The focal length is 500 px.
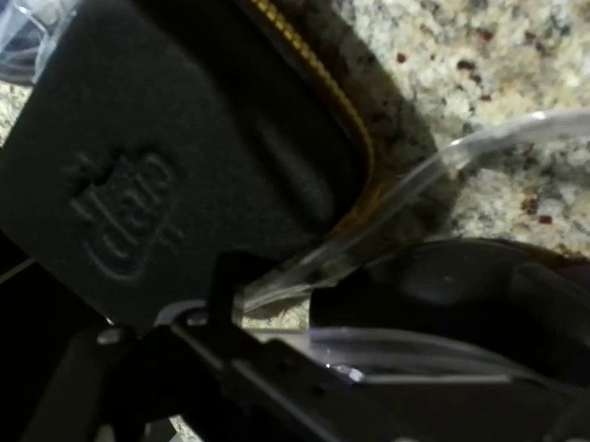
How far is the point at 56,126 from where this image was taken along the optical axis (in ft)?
0.53

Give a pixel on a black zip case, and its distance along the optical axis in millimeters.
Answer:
(144,162), 154 millimeters

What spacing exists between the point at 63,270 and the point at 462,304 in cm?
15.1

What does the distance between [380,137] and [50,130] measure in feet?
0.37

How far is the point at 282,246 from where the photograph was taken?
152 millimetres

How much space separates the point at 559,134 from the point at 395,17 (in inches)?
2.50

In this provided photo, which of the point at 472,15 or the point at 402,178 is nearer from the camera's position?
the point at 472,15

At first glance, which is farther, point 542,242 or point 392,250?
point 392,250

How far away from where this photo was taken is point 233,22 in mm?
142

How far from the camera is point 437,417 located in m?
0.09

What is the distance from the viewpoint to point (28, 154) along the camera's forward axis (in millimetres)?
172

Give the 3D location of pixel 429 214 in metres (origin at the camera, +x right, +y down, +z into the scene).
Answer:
(0.050, -0.002, 0.186)

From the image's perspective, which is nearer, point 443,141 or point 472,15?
point 472,15

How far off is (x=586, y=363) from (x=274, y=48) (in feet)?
0.36

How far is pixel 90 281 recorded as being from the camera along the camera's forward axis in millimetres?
193

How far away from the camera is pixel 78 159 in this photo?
16.3 cm

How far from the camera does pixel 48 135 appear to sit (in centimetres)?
16.5

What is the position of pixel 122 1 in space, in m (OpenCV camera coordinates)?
(-0.048, -0.061, 0.137)
